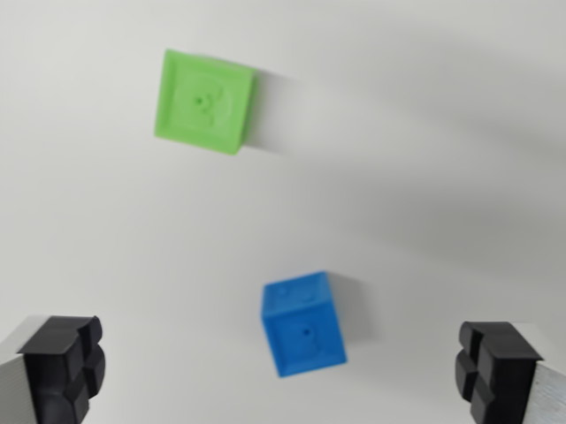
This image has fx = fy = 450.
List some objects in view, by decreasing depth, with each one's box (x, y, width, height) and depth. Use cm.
- blue cube: [262, 272, 85, 105]; 32.3 cm
- green cube: [155, 50, 101, 105]; 28.8 cm

